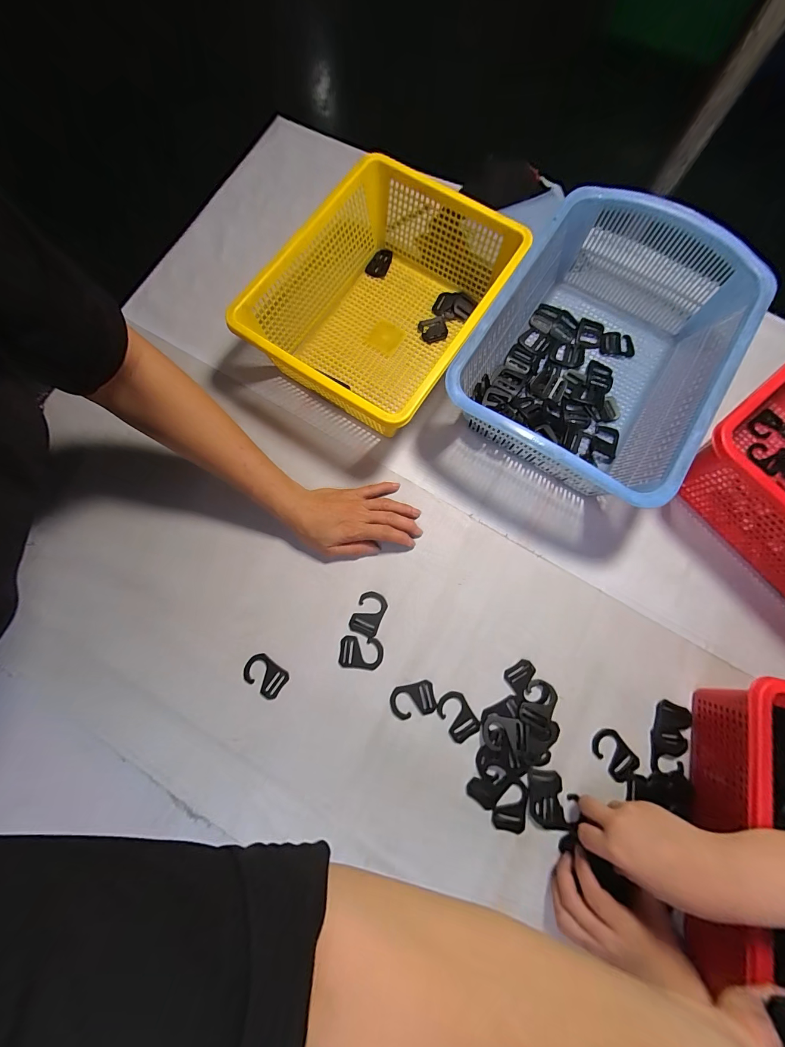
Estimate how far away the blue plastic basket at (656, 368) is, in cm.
43.1
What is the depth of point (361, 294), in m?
0.40
